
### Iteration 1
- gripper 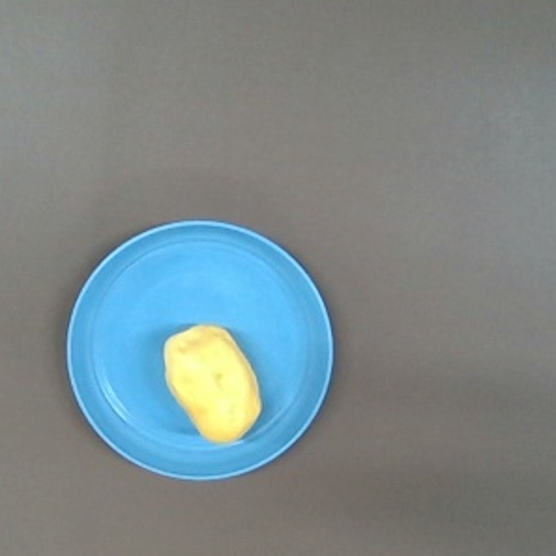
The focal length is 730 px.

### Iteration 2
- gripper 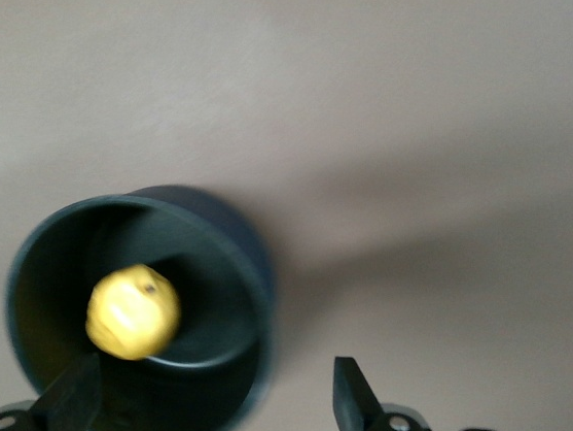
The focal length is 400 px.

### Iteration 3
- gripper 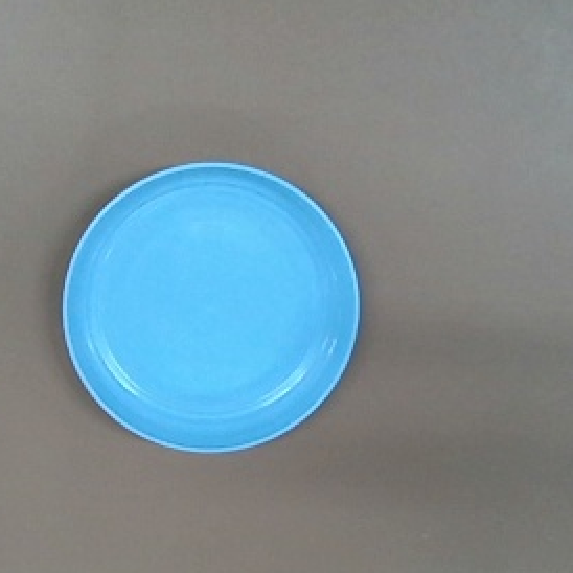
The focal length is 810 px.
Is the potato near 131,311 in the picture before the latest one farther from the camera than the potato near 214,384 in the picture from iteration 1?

no

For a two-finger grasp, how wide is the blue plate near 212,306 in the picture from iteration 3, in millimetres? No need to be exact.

200

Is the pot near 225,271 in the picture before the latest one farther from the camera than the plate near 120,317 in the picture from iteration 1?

no

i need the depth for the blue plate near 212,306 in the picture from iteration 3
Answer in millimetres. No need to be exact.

555

